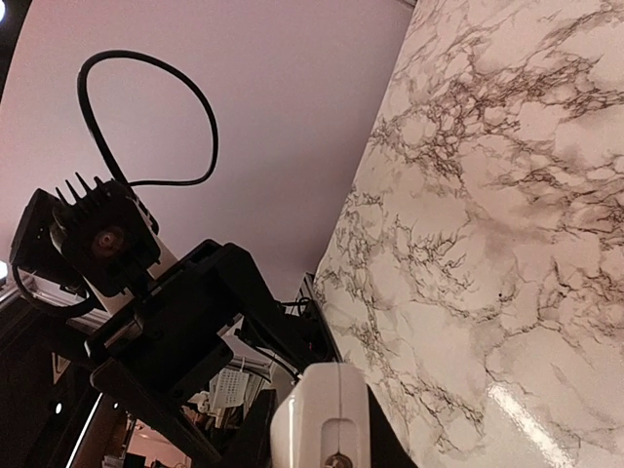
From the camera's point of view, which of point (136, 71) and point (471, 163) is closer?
point (471, 163)

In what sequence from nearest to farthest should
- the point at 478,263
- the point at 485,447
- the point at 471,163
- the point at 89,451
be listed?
1. the point at 485,447
2. the point at 478,263
3. the point at 471,163
4. the point at 89,451

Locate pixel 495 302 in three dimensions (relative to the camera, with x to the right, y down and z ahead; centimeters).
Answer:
(15.8, 5.9, 24.3)

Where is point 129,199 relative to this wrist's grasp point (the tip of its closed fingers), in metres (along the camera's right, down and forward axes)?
(-0.073, -0.064, 0.029)

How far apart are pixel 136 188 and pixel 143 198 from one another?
29 millimetres

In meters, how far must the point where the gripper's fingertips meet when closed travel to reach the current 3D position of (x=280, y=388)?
0.691

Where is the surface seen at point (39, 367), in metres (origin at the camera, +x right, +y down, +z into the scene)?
(-3.519, 1.795, 3.242)

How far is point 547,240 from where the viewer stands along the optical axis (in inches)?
8.19

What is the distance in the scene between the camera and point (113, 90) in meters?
0.627

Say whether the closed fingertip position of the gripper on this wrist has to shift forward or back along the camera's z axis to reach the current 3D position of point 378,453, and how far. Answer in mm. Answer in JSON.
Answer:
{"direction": "back", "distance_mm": 31}

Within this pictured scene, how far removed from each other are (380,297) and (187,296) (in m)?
0.319

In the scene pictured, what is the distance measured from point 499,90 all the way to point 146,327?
0.384m

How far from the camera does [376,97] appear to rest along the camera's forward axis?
2.351 feet

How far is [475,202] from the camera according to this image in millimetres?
305

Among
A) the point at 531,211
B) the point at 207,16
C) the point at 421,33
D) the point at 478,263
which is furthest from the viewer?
the point at 207,16

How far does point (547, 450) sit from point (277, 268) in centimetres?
67.8

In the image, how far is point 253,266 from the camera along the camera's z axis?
0.171m

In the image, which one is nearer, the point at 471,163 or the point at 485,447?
the point at 485,447

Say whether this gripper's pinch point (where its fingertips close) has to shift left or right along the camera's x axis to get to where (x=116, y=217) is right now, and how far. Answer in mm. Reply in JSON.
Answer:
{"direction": "left", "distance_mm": 79}

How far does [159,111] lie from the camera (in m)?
0.658

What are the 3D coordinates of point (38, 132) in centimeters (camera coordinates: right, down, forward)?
(-64.5, -24.1, 61.3)

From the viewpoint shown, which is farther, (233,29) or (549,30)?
(233,29)

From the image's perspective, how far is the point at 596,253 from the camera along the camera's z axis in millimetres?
162

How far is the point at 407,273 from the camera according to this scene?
15.41 inches

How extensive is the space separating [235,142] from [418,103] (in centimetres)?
39.3

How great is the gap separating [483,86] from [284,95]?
457 mm

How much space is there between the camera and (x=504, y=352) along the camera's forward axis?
215 mm
